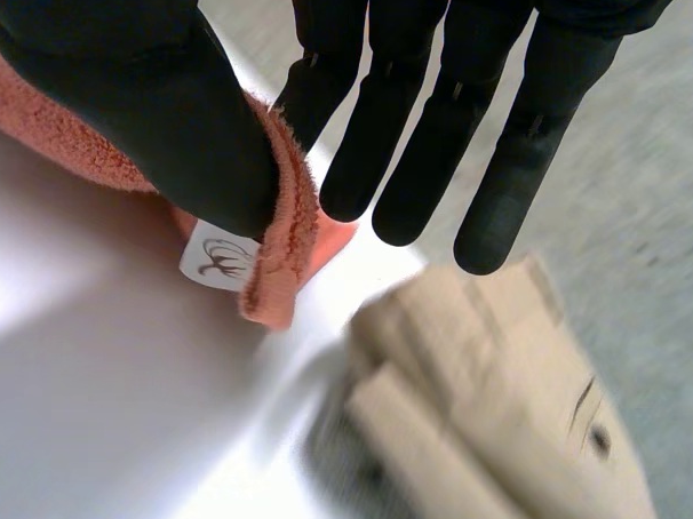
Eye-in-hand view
The nearer to the camera, of the spot at [73, 354] and the spot at [129, 303], is the spot at [73, 354].
In this photo, of the spot at [186, 389] and the spot at [391, 269], the more distant one is the spot at [391, 269].
By my estimate, the spot at [355, 369] is 20.4 cm from the camera.
Going straight from the spot at [73, 354] to the spot at [391, 269] covers 34.4 cm.
The real-world distance between the spot at [186, 389] and the spot at [383, 245] is approximately 33.8 cm.
The difference in camera distance, the spot at [383, 245] minus the spot at [308, 468], is 29.4 cm.
The spot at [308, 468] lies at a distance from the spot at [355, 369] of about 5.3 cm.
